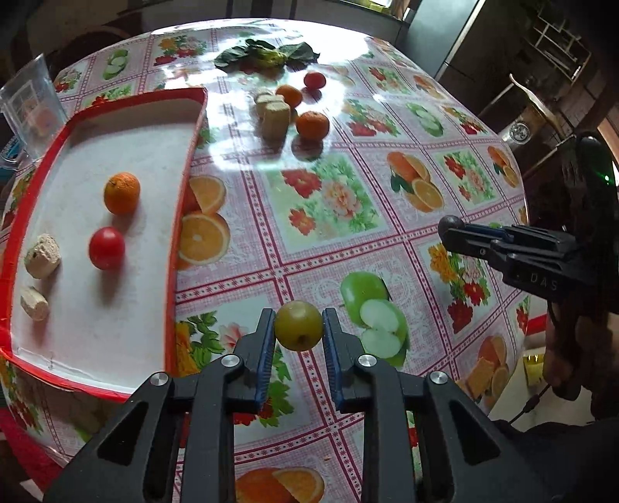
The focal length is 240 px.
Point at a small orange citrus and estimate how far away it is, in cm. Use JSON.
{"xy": [121, 192], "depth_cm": 14.4}
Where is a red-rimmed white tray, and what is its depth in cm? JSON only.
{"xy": [106, 334], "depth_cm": 12.5}
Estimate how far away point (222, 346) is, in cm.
14.6
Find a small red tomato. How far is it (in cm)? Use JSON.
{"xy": [106, 248], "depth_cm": 12.7}
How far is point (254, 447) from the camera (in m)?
0.120
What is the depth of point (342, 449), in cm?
12.9
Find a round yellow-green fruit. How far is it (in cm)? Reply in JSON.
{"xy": [297, 325], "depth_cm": 10.6}
